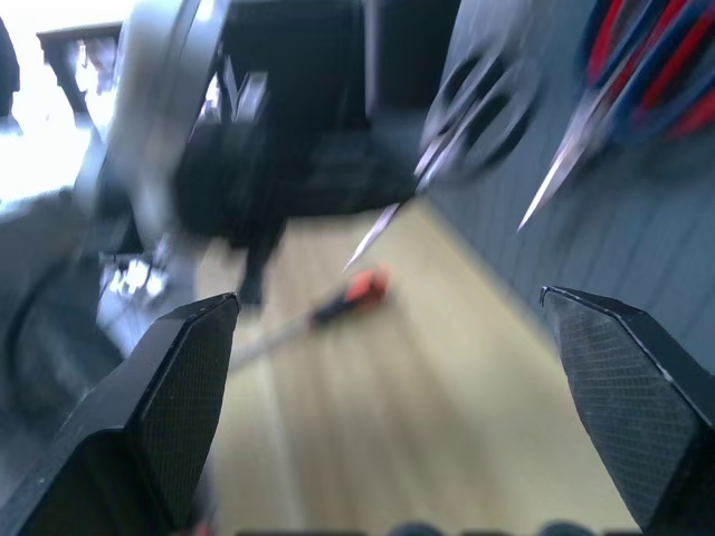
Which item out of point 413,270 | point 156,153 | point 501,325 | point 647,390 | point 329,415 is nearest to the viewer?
point 647,390

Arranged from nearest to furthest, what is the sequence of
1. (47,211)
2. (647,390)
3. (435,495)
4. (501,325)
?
(647,390) → (47,211) → (435,495) → (501,325)

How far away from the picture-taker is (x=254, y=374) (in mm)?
378

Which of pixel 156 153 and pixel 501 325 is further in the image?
pixel 501 325

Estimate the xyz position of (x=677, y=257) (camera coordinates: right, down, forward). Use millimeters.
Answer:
(182, -6, 243)

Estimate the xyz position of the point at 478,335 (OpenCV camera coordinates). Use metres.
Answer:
(0.114, 0.061, 0.396)

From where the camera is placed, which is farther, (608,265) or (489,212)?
(489,212)

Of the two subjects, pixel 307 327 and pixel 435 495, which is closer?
pixel 435 495

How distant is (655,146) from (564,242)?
10.0 cm

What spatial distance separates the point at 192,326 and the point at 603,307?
0.076 m

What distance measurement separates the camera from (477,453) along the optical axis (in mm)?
310

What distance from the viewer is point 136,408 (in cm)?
6.2

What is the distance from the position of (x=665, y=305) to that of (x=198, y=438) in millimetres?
279

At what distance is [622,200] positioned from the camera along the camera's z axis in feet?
0.878

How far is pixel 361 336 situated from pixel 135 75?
31.0cm

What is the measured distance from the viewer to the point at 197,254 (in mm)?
179

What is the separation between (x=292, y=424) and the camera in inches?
13.28

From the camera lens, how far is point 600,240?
293 mm

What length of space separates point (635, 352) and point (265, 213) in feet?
0.453

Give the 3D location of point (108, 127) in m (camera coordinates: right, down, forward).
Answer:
(-0.076, -0.044, 0.138)

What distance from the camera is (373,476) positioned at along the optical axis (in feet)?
0.994

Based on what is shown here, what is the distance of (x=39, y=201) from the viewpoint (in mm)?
175

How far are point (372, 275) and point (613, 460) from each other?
35.4 centimetres
